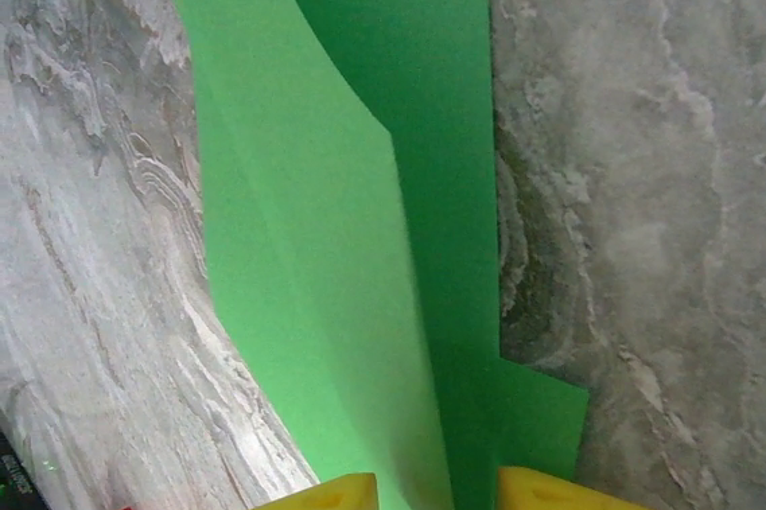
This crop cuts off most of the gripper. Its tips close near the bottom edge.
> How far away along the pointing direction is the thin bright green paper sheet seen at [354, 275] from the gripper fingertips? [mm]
approximately 38 mm
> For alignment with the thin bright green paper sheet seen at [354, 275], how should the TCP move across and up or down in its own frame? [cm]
left 1.8 cm / up 2.7 cm
